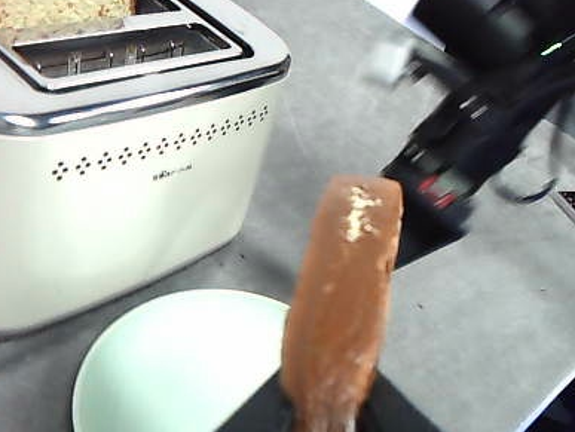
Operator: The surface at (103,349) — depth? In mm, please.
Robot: Around 448 mm.
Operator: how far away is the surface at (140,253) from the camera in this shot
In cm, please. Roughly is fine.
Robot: Around 47 cm.
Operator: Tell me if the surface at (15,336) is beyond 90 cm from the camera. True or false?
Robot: False.
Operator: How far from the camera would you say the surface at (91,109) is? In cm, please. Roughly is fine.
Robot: Around 37 cm.
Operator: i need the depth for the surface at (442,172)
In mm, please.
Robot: Around 419 mm.
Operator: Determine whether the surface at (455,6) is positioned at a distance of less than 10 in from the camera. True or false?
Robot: False.
